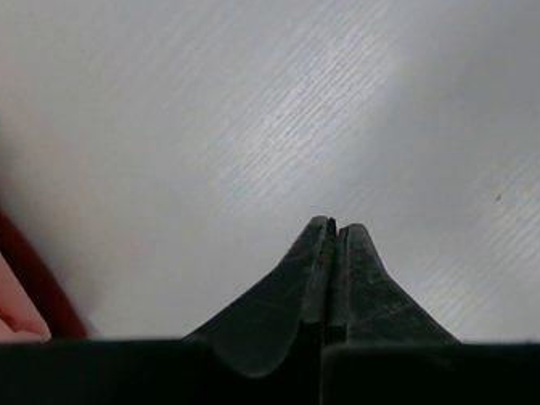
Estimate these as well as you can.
Input: Depth check: which is nearer the camera, pixel 339,323 or pixel 428,272?
Output: pixel 339,323
Input: Distance from pixel 82,319 to pixel 428,272? Use mm.
Output: 157
Input: Give the depth of pixel 134,119 relative to the camera. Use mm.
Output: 275
